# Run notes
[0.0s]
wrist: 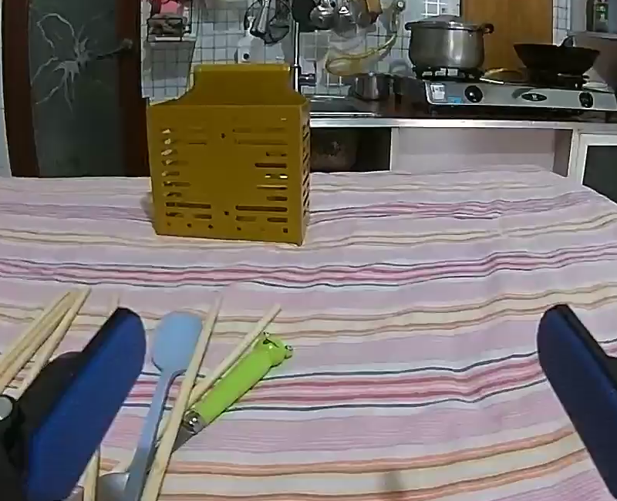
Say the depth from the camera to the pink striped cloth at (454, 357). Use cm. approx. 28 centimetres
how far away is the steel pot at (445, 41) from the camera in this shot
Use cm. approx. 128 centimetres
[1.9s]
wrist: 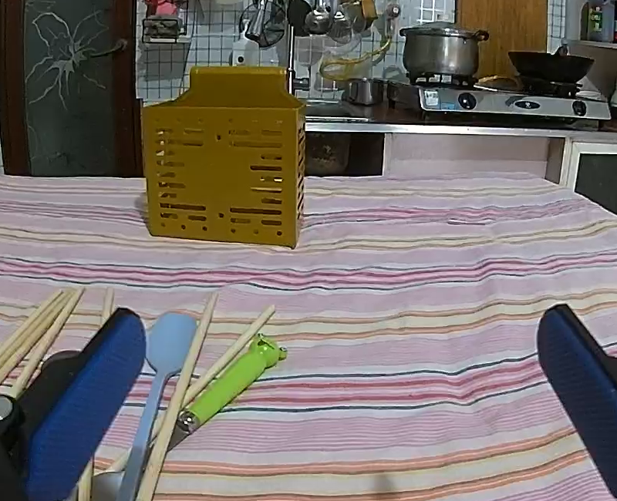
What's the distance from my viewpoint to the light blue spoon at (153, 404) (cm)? approx. 24 centimetres
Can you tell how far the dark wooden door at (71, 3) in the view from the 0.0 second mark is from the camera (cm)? approx. 149 centimetres
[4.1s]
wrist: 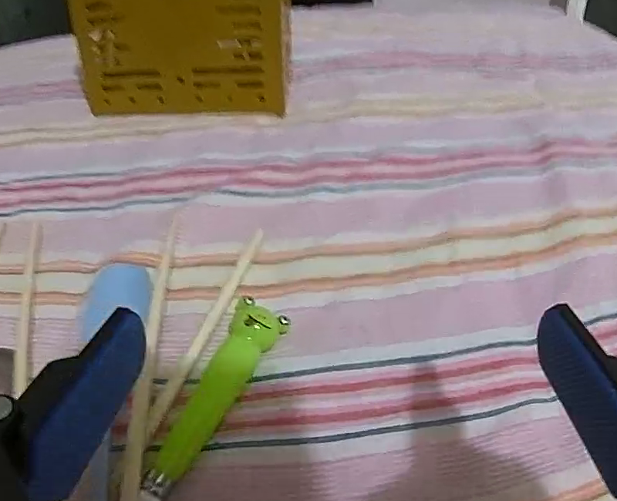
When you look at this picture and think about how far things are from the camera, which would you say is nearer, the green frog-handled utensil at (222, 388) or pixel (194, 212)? the green frog-handled utensil at (222, 388)
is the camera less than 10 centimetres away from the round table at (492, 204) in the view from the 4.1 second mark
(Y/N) N
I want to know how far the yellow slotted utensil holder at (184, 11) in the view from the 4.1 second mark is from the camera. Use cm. approx. 27 centimetres
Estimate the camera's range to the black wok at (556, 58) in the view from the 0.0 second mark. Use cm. approx. 131 centimetres
